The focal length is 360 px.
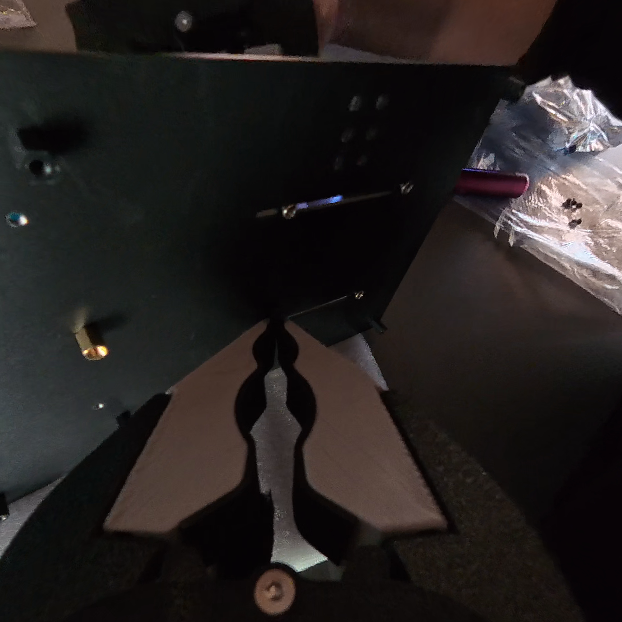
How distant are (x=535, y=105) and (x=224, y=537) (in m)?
0.462

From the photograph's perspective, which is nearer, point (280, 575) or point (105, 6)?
point (280, 575)

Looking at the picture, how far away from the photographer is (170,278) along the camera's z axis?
106mm

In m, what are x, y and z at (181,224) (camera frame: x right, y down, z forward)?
(-0.035, -0.022, 0.097)

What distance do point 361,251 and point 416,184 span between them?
0.104ft

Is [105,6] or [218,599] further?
[105,6]

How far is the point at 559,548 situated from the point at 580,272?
216 millimetres

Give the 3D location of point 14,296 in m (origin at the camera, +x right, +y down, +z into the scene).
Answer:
(-0.070, -0.003, 0.080)

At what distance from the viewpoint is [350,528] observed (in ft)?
0.206

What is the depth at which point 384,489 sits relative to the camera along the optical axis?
0.068 meters

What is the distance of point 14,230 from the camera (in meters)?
0.073

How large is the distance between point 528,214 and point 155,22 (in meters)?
0.311

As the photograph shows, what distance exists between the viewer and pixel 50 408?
0.358 feet

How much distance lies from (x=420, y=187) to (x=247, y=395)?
0.109 m

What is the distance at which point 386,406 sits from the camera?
90 mm

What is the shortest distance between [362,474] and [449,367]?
0.576ft

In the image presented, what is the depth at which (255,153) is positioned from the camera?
0.098m

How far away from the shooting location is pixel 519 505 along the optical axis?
0.192 metres

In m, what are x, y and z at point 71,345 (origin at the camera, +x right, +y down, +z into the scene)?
(-0.069, 0.010, 0.099)

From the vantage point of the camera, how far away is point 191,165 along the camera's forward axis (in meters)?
0.089
